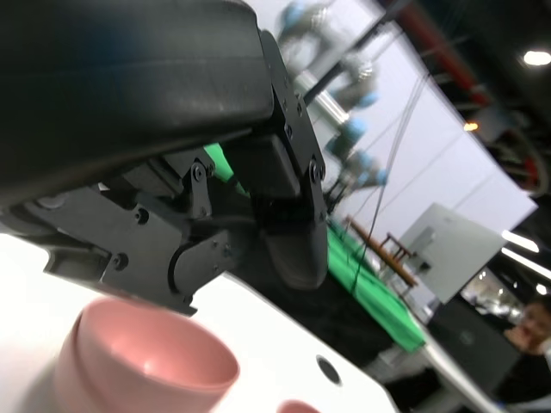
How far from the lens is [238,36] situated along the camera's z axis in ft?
0.270

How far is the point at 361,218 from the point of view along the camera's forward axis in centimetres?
218.3

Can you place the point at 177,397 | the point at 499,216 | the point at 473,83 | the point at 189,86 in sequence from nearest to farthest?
the point at 189,86 → the point at 177,397 → the point at 499,216 → the point at 473,83

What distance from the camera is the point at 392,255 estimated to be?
1.352m

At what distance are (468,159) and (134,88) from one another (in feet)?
8.096

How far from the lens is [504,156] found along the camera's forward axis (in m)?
3.127

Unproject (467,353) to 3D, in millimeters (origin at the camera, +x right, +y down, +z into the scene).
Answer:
(742, 584, 1343)

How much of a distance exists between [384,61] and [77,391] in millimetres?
2100

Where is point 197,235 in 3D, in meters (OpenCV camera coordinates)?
(-0.029, 0.010, 0.119)

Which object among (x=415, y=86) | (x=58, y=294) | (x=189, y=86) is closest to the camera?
(x=189, y=86)

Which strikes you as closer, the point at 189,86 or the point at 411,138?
the point at 189,86

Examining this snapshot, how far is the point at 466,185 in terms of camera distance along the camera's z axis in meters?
2.215

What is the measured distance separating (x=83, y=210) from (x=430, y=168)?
233.7cm

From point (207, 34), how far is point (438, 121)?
2.309 m

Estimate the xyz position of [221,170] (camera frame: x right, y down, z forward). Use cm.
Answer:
(-14.4, -8.8, 84.0)

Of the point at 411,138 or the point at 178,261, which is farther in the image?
the point at 411,138

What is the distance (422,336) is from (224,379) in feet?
3.251

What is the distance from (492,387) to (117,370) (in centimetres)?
148.2

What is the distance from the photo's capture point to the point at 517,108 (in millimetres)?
2759

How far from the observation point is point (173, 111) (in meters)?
0.064

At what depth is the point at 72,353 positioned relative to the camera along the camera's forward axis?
0.199 m

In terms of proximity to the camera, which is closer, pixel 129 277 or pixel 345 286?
pixel 129 277

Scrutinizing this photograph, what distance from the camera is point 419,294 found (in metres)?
2.238
